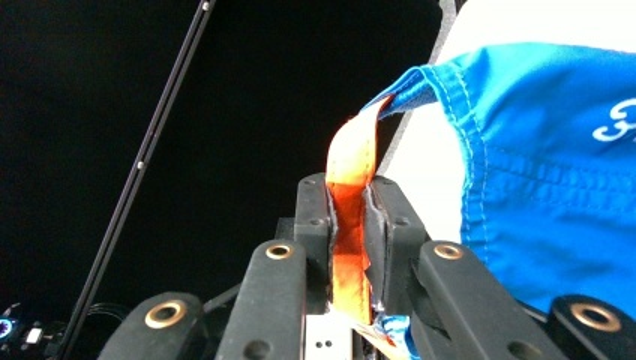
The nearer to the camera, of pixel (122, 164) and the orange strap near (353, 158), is the orange strap near (353, 158).
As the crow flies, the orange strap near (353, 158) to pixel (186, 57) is 41 inches.
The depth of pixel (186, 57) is 39 inches.
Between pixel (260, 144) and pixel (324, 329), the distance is 38 inches.
